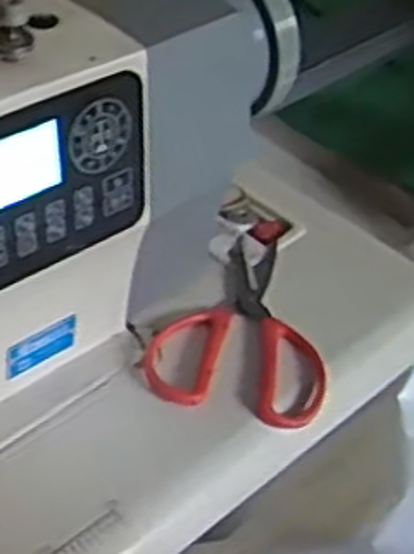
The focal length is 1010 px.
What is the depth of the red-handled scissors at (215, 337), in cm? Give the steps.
Edge pixels: (275, 242), (275, 429)
Actual span parallel to the image plane ≈ 13.5 cm
Apparent span = 429 - 242 = 187 px
Depth = focal length * actual span / apparent span = 1010 * 13.5 / 187 = 72.9 cm
